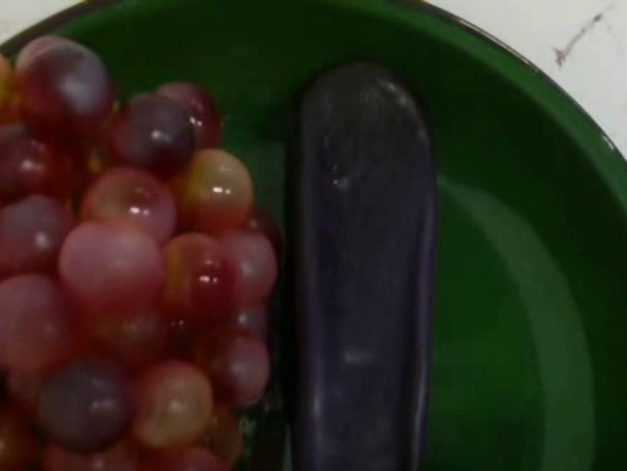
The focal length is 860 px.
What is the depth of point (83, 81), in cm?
19.1
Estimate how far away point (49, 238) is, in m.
0.182
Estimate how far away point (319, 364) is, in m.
0.205
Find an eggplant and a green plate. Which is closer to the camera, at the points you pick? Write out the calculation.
Eggplant: at (360, 326), depth: about 20.7 cm
Green plate: at (552, 356), depth: about 24.1 cm
Compare the depths: 20.7 < 24.1
Answer: eggplant
